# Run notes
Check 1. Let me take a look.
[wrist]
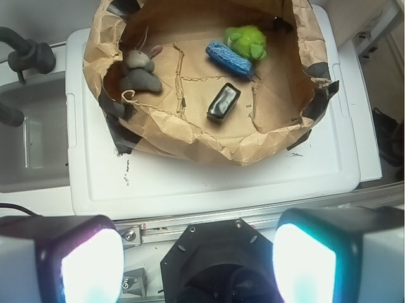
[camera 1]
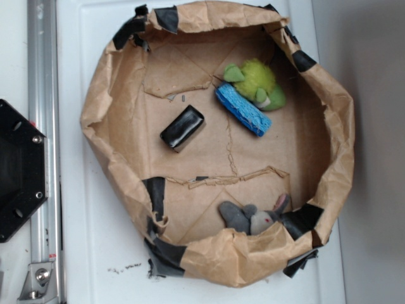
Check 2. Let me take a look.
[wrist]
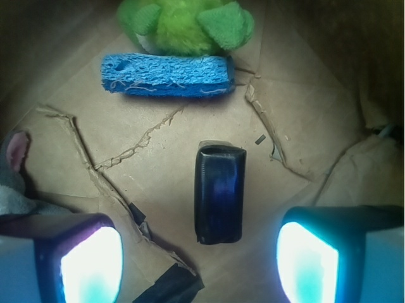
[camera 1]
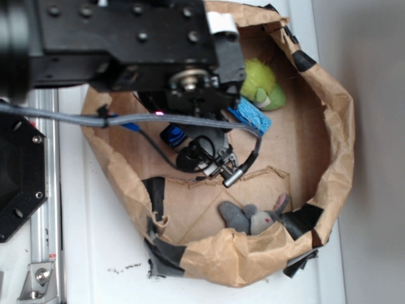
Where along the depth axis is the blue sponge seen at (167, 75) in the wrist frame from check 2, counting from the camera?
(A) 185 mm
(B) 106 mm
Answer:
(B)
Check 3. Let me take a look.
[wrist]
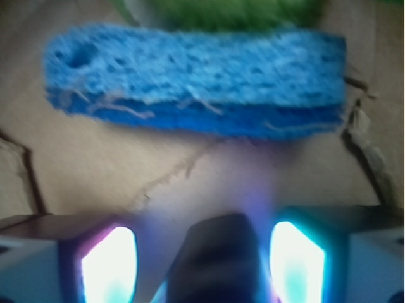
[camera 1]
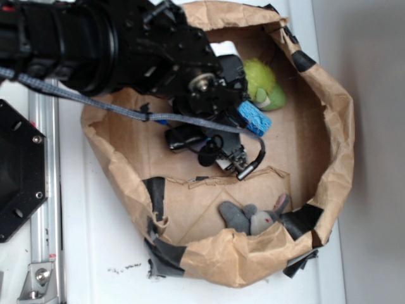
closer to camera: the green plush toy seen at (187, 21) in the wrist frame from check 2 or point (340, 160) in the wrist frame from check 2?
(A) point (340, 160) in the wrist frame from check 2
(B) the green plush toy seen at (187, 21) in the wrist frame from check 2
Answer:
(B)
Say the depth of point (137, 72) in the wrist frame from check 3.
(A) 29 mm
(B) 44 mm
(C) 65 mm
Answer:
(B)
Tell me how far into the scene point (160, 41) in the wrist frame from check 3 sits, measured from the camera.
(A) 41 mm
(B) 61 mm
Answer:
(A)
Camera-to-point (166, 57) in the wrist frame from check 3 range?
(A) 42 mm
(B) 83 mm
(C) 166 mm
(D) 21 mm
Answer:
(A)
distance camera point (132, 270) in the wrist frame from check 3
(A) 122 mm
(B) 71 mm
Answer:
(B)
